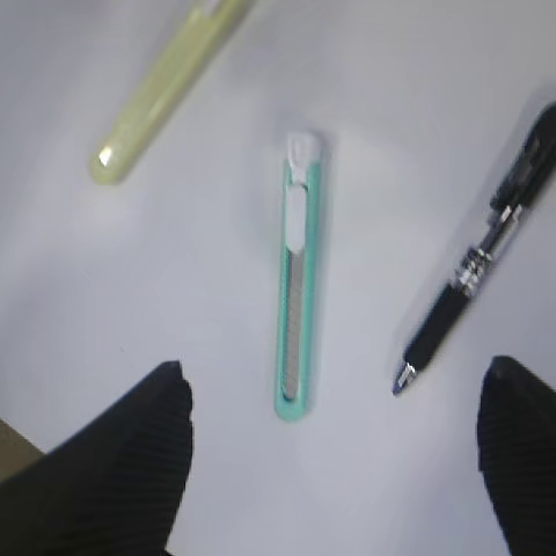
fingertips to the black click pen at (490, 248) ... 13.5 cm
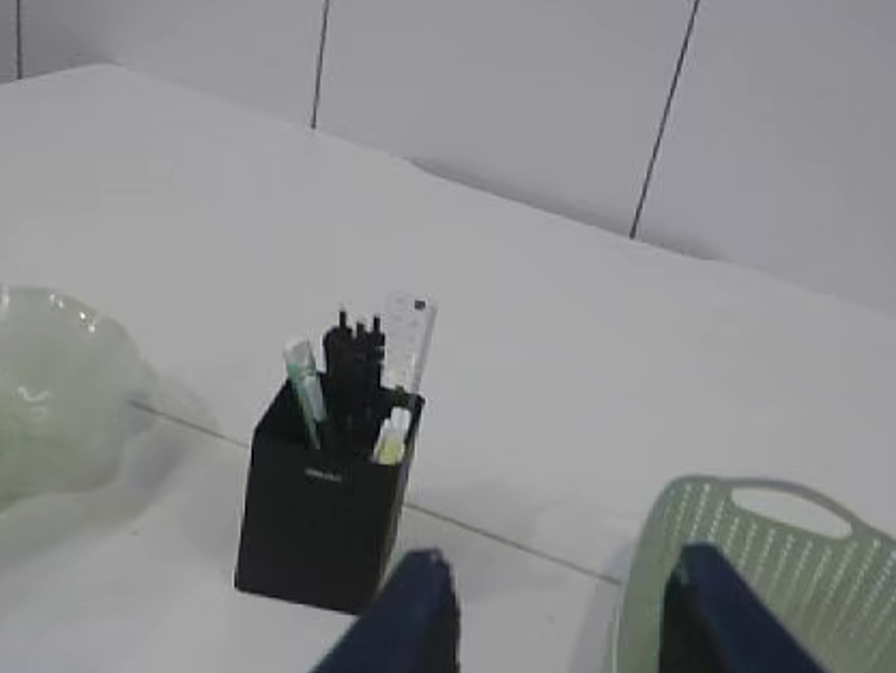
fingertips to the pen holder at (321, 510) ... 43.9 cm
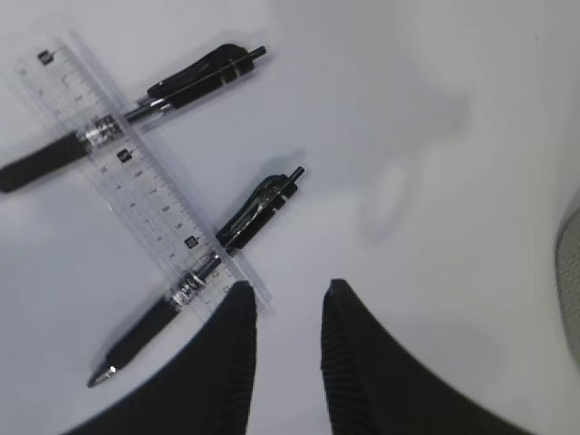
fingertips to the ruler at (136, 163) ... 11.1 cm
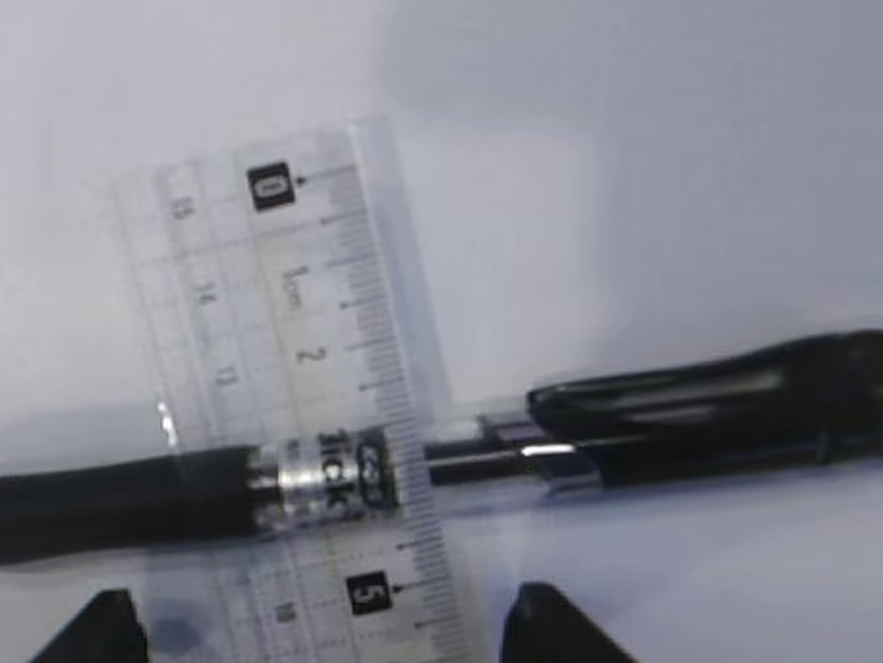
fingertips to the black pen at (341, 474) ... 1.9 cm
